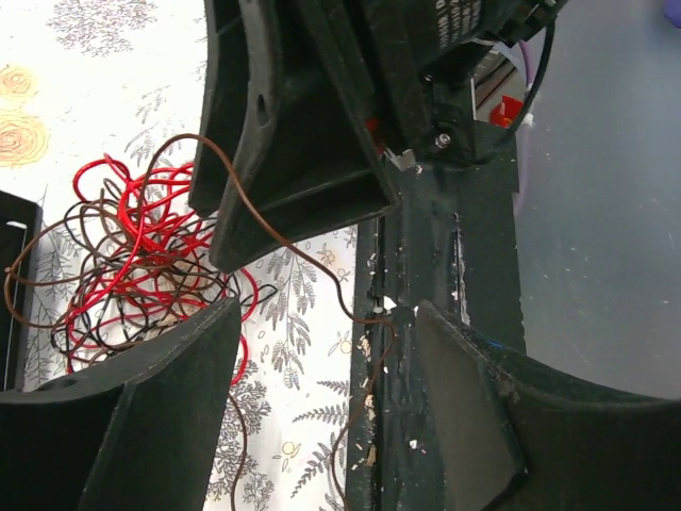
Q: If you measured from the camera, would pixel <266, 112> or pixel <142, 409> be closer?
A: Pixel <142, 409>
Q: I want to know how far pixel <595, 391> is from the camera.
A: 7.1 centimetres
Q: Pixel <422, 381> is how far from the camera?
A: 29.8 centimetres
